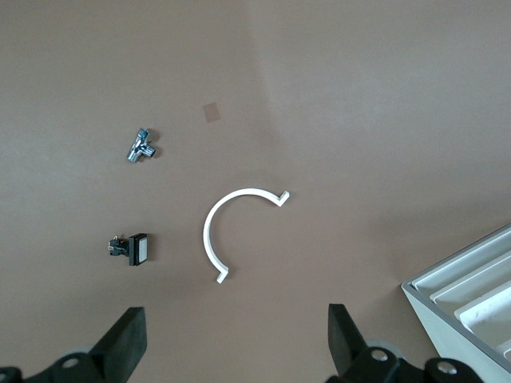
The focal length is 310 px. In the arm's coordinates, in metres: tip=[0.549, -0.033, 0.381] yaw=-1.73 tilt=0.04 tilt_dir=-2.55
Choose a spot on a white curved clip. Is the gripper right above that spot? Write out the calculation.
White curved clip: pixel (279, 201)
Going straight down, the gripper lands at: (246, 205)
Gap right in the picture ≈ 0.056 m
Gap up in the picture ≈ 0.008 m
Picture right, in the arm's axes = (cos(yaw), sin(yaw)) = (cos(-1.73), sin(-1.73)) = (-0.159, -0.987)
Picture up, in the arm's axes = (-sin(yaw), cos(yaw)) = (0.987, -0.159)
Move = gap right · picture right + gap up · picture up = 0.056 · (-0.159, -0.987) + 0.008 · (0.987, -0.159) = (-0.001, -0.057) m
New position = tip + move = (0.549, -0.033) + (-0.001, -0.057) = (0.548, -0.090) m
Distance to move = √((-0.001)² + (-0.057)²) = 0.057 m
Lined up (within 0.02 m)? 0.057 ≥ 0.02, so no
